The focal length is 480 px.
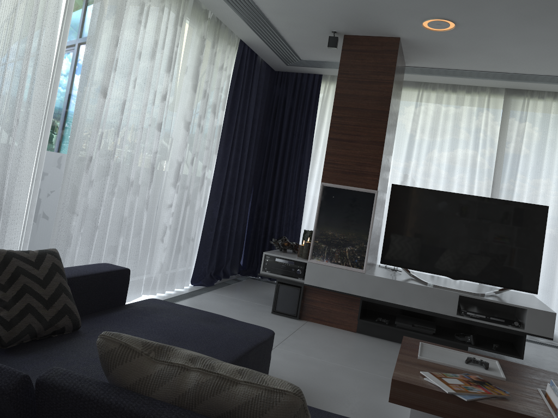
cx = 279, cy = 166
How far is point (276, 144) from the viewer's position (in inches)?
232

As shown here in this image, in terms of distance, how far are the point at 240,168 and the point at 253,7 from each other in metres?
1.98

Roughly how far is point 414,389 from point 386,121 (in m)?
2.51

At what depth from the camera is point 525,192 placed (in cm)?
512

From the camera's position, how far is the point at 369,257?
4.17 metres

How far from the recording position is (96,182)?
328 cm

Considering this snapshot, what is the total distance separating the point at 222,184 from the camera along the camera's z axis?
198 inches

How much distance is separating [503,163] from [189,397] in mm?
4977

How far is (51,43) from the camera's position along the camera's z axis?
279cm

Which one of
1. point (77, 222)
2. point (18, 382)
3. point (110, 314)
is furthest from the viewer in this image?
point (77, 222)

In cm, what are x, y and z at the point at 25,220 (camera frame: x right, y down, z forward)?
(-152, 33, 289)

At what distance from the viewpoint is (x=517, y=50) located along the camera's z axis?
405 centimetres

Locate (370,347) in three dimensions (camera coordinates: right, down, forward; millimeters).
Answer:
(696, 1386, 3672)

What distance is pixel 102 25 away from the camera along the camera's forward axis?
10.4ft

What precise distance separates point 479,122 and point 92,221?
409 centimetres

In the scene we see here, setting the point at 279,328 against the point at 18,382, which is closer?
the point at 18,382

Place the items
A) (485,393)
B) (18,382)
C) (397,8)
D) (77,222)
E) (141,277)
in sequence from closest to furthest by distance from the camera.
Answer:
1. (18,382)
2. (485,393)
3. (77,222)
4. (397,8)
5. (141,277)

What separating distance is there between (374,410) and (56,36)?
108 inches

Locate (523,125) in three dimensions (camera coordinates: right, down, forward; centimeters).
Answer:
(259, -43, 511)

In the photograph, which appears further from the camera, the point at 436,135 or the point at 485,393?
the point at 436,135

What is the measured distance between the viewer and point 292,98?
595 centimetres

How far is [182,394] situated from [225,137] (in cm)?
417

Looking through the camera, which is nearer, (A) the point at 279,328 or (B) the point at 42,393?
(B) the point at 42,393
